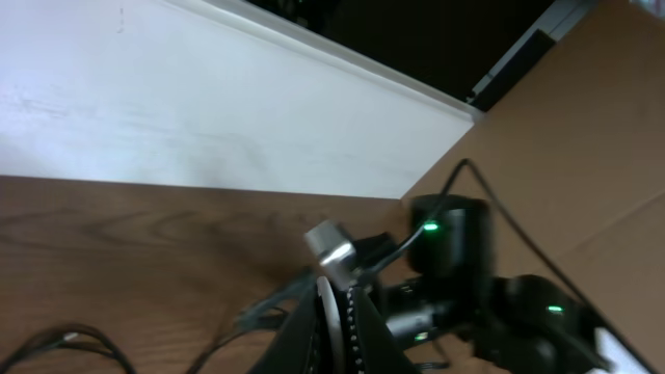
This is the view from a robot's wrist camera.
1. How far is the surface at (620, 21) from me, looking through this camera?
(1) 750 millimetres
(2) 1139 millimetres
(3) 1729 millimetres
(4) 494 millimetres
1
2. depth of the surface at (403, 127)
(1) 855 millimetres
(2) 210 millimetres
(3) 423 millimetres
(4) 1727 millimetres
1
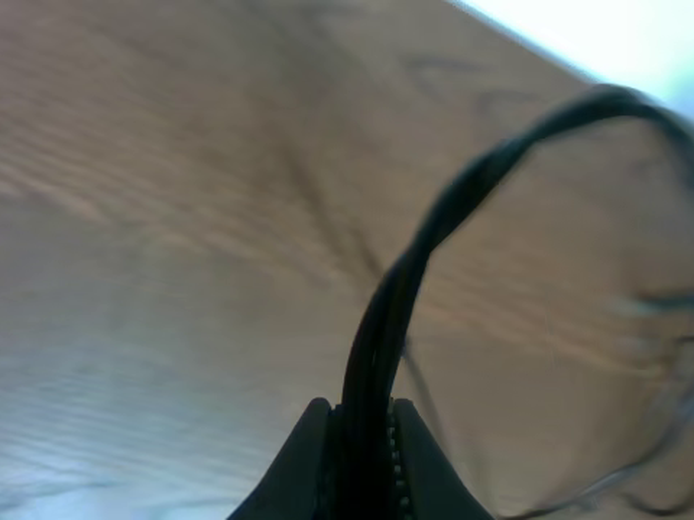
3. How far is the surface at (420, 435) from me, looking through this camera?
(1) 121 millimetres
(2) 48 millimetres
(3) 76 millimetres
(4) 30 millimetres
3
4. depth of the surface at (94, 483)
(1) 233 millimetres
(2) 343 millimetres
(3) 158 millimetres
2
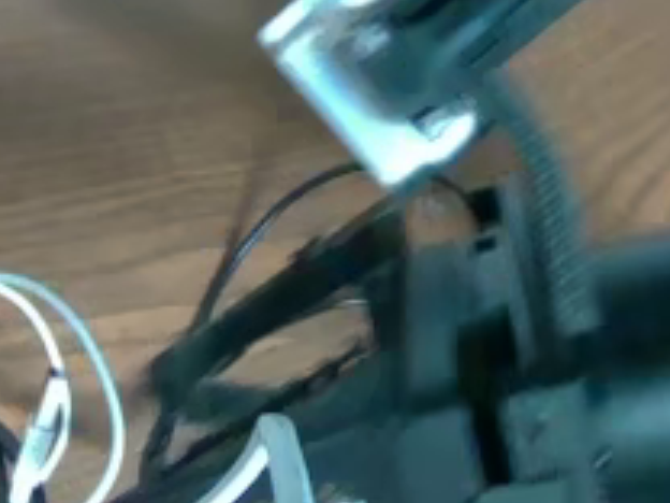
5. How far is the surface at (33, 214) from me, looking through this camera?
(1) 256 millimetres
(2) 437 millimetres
2
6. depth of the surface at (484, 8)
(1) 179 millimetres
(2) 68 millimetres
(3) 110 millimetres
1
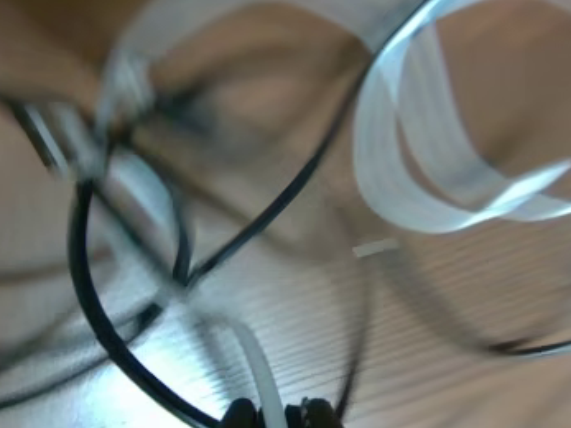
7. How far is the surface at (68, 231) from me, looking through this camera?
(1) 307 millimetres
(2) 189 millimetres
2
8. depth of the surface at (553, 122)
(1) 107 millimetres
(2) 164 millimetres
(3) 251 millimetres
3
